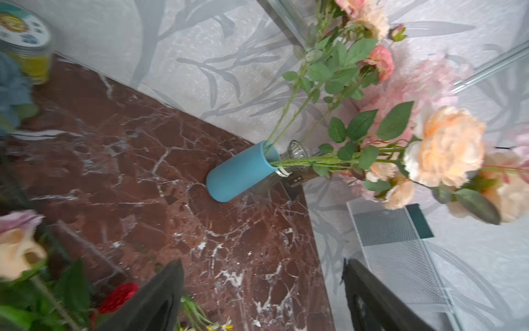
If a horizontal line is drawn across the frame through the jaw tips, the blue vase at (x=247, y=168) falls above it.
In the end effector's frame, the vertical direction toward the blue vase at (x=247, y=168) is down.
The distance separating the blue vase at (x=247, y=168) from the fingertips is 34.9 centimetres.
